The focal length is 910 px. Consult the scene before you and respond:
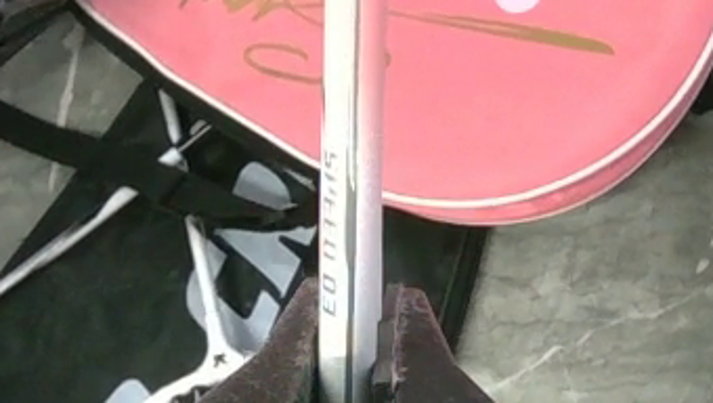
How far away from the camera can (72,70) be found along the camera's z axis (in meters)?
0.488

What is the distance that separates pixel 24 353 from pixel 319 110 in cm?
18.3

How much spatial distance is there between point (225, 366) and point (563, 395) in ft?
0.491

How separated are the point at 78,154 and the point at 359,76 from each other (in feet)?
1.283

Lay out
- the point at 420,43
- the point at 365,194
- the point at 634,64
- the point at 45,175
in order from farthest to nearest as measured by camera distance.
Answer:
the point at 45,175
the point at 420,43
the point at 634,64
the point at 365,194

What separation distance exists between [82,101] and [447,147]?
0.694 ft

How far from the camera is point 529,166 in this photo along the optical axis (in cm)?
36.1

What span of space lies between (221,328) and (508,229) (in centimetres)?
13.9

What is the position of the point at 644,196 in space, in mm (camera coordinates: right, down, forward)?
(132, -2, 408)

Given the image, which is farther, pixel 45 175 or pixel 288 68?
pixel 45 175

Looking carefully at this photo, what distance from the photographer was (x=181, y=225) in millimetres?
444

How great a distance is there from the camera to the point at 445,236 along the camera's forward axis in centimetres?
41.1

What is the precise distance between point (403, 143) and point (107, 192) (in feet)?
0.526

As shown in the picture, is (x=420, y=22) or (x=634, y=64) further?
(x=420, y=22)

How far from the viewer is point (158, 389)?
421 mm

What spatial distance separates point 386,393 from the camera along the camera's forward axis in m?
0.097

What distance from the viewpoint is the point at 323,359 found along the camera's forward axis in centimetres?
10.5

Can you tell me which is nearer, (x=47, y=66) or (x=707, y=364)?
(x=707, y=364)

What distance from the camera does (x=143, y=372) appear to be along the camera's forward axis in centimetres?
42.6

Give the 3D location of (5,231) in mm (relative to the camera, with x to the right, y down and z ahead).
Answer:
(-176, 15, 468)

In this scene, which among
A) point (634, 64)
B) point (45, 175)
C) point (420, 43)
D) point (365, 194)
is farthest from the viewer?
point (45, 175)

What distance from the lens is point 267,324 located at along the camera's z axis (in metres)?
0.421

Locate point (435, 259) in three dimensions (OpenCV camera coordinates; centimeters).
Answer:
(3.6, 2.6, 40.9)
